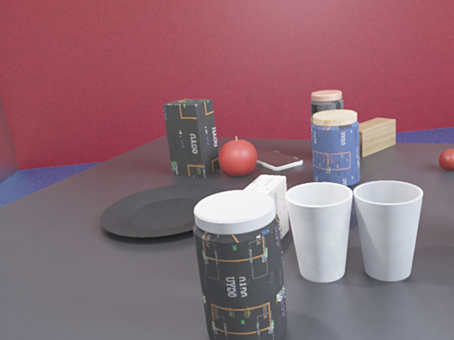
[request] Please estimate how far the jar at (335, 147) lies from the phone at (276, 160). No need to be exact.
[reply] Around 23cm.
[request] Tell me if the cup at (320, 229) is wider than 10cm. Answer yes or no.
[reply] No.
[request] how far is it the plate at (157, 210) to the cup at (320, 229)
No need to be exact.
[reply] Around 39cm.
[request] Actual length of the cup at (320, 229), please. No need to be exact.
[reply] Around 13cm.
